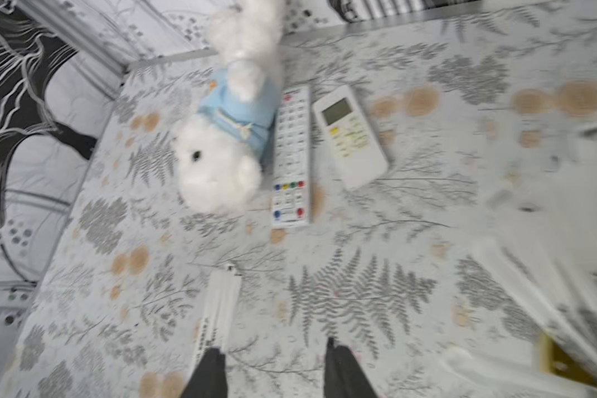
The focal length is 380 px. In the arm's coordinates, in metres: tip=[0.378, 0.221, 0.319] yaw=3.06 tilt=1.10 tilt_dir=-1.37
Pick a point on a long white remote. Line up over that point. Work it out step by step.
Long white remote: pixel (290, 203)
Spot straight below the gripper: (448, 395)
Offset right in the image ≈ -0.133 m
Offset up in the image ≈ 0.184 m
Image right, in the arm's axes = (cos(yaw), sin(yaw)) = (cos(3.06), sin(3.06)) = (-0.997, 0.082)
Image up, in the arm's axes = (-sin(yaw), cos(yaw)) = (-0.082, -0.997)
Move = offset right × image right + offset up × image up = -0.133 × (-0.997, 0.082) + 0.184 × (-0.082, -0.997) = (0.118, -0.194) m
New position = tip + move = (0.378, 0.221) + (0.118, -0.194) = (0.496, 0.027) m
Length of the move = √(0.118² + (-0.194)²) = 0.227 m
Lined up to begin with (within 0.02 m)? 0.227 ≥ 0.02, so no
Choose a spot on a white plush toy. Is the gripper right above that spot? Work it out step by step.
White plush toy: pixel (219, 142)
Spot straight below the gripper: (448, 395)
Offset right in the image ≈ -0.187 m
Offset up in the image ≈ 0.238 m
Image right, in the arm's axes = (cos(yaw), sin(yaw)) = (cos(3.06), sin(3.06)) = (-0.997, 0.082)
Image up, in the arm's axes = (-sin(yaw), cos(yaw)) = (-0.082, -0.997)
Move = offset right × image right + offset up × image up = -0.187 × (-0.997, 0.082) + 0.238 × (-0.082, -0.997) = (0.167, -0.253) m
New position = tip + move = (0.378, 0.221) + (0.167, -0.253) = (0.545, -0.032) m
Length of the move = √(0.167² + (-0.253)²) = 0.303 m
Lined up (within 0.02 m)? 0.303 ≥ 0.02, so no
